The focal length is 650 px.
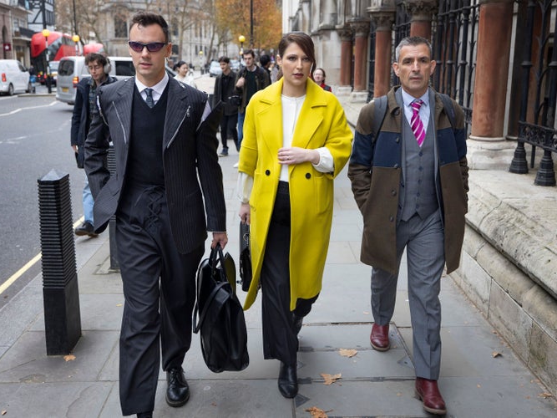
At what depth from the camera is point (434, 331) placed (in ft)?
11.6

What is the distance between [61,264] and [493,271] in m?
2.92

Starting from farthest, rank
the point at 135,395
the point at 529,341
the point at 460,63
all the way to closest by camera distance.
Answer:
the point at 460,63
the point at 529,341
the point at 135,395

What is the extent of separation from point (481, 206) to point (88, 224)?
168 inches

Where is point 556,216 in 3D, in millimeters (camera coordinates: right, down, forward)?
(1804, 51, 4255)

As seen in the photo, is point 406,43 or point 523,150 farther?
point 523,150

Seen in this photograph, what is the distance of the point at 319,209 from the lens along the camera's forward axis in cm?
352

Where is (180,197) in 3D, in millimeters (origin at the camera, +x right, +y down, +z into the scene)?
(-494, -57, 3291)

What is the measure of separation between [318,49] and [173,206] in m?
22.2

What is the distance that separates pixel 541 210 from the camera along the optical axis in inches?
174

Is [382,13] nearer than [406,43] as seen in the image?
No

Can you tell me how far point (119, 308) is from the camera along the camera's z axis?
497 centimetres

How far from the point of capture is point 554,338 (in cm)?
357

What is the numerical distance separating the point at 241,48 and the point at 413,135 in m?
61.3

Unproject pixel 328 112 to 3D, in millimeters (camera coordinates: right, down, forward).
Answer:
(271, -522, 3535)

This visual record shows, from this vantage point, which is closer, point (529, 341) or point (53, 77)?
point (529, 341)

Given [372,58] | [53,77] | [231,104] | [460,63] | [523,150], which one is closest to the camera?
[523,150]

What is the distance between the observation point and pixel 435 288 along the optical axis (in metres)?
3.56

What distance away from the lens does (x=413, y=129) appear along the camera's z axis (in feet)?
11.7

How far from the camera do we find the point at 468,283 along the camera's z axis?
5169 millimetres

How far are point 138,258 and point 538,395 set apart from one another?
2.31 m

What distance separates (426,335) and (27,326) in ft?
9.38

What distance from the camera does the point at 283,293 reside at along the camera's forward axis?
11.9 ft
